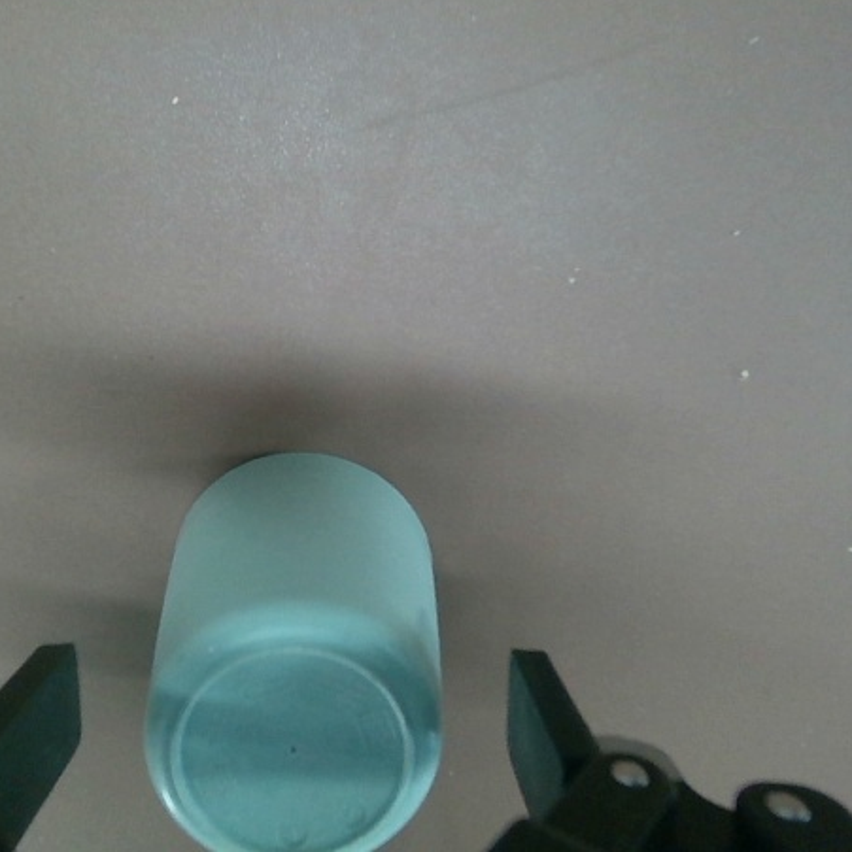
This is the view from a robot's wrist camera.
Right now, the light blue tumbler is 35 mm from the gripper tips.
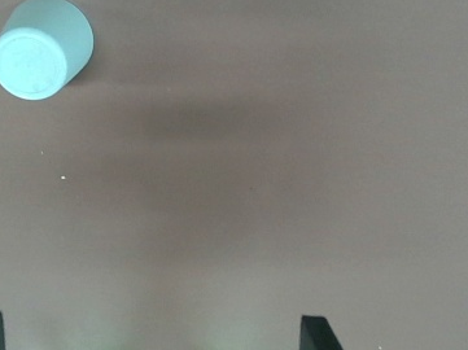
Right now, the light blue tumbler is 258 mm from the gripper tips.
